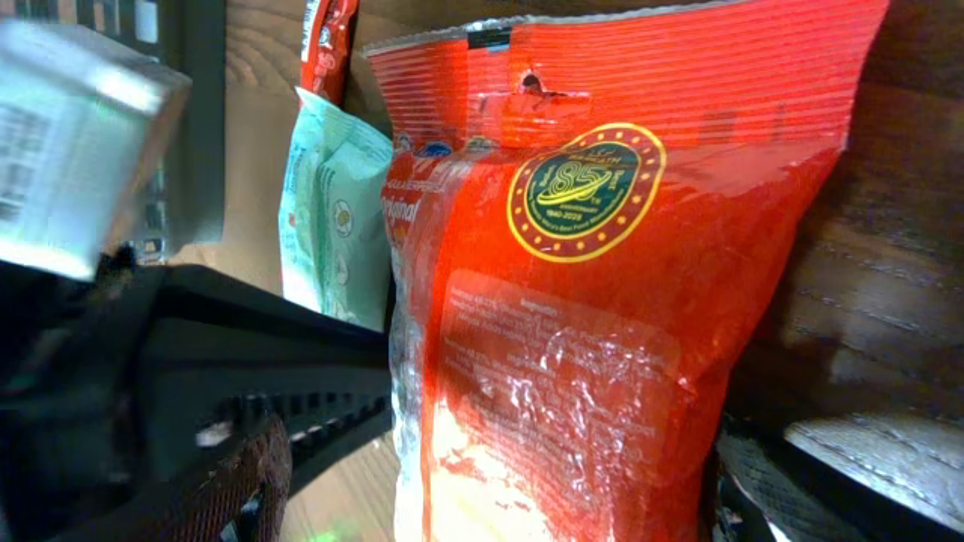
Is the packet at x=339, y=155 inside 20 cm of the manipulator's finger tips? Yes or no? yes
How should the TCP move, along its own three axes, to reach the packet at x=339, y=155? left 4.9 cm, up 3.6 cm and forward 10.0 cm
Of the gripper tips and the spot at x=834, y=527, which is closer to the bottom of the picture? the spot at x=834, y=527
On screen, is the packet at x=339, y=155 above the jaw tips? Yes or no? yes
